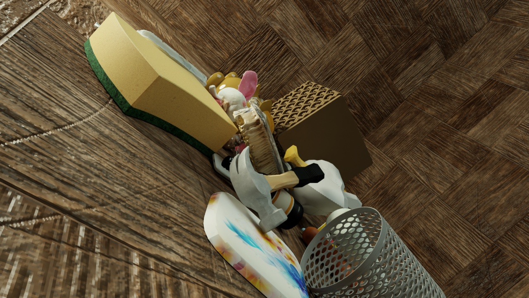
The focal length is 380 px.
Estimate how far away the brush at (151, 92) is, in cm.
66.7
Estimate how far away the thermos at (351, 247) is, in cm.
79.7
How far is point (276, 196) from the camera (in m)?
0.66
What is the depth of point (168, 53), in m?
0.79
